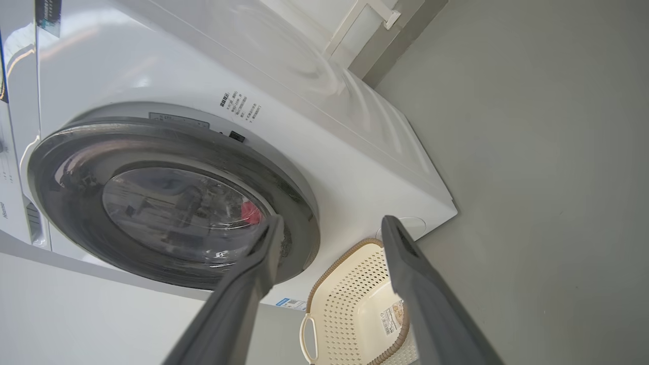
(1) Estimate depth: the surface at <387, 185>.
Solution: About 44 centimetres.
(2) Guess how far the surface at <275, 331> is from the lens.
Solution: Depth: 96 centimetres.
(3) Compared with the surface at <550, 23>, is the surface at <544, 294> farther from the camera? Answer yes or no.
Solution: no
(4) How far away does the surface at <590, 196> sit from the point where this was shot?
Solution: 35 centimetres or so.
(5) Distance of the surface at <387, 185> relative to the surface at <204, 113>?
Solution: Best guess: 31 centimetres.
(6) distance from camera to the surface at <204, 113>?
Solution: Approximately 32 centimetres.
